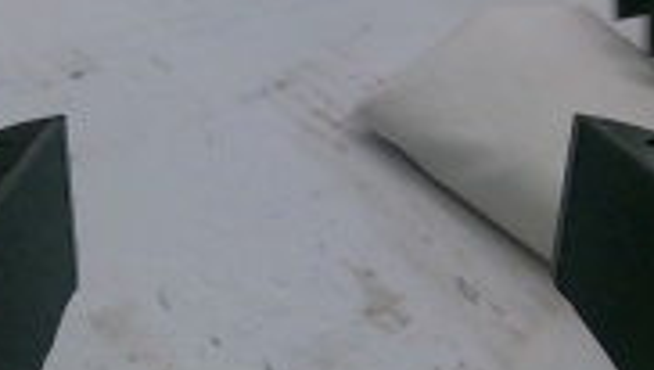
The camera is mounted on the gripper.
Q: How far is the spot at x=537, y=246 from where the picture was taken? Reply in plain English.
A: 25.9 cm.
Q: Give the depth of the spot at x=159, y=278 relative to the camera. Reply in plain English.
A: The camera is 19.5 cm from the spot at x=159, y=278.
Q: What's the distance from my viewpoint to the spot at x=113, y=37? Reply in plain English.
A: It's about 27.2 cm away.
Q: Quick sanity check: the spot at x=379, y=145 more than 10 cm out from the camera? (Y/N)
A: Y
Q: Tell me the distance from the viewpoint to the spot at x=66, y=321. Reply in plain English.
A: About 17.5 cm.
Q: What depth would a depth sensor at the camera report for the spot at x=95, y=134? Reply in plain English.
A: Approximately 22.8 cm.
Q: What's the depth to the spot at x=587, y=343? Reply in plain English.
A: The camera is 23.7 cm from the spot at x=587, y=343.
